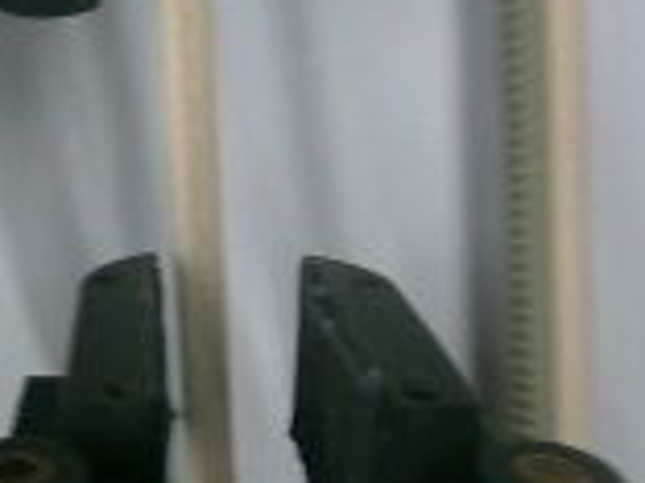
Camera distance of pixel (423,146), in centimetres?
About 13.8 centimetres.
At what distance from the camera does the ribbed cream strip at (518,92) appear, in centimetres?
Roughly 13.7 centimetres.
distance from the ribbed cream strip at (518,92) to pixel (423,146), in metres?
Straight line: 0.015 metres.
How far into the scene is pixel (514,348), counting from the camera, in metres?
Roughly 0.138 metres from the viewpoint.
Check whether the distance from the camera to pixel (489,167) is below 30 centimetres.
Yes
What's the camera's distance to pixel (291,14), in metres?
Roughly 0.137 metres.
